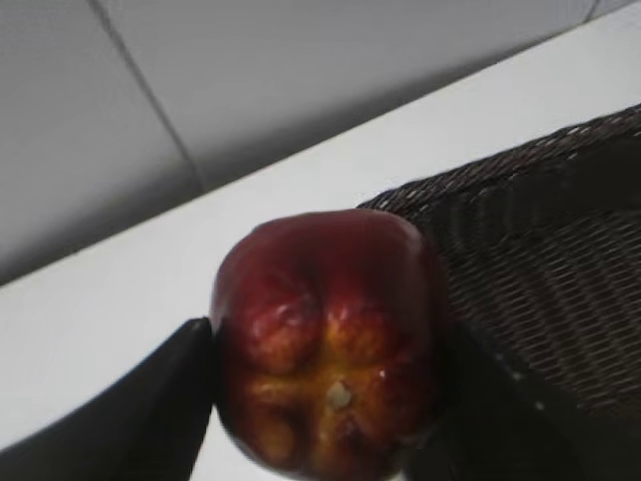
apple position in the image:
(331, 341)
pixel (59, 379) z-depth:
40.8 cm.
